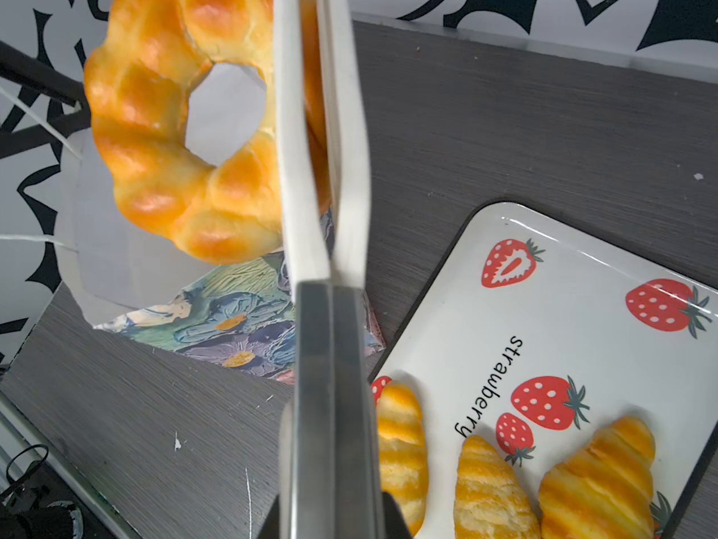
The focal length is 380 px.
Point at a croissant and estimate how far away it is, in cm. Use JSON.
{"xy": [496, 526], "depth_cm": 30.7}
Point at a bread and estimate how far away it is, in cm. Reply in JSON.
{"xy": [598, 488], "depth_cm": 29.7}
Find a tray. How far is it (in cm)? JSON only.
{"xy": [557, 316], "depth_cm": 37.8}
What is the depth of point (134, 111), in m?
0.121
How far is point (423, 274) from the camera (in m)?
0.429
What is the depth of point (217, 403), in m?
0.462
